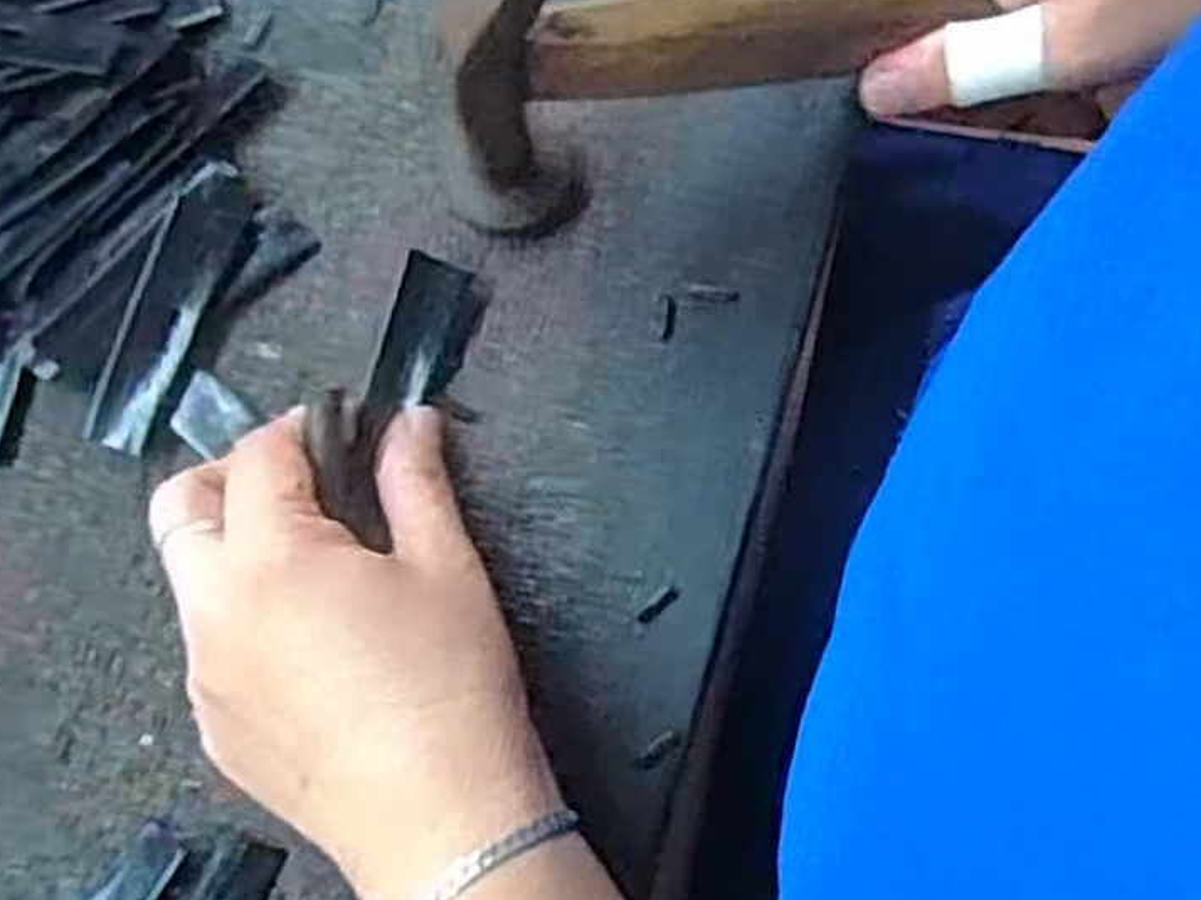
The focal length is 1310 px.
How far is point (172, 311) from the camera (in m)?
0.377
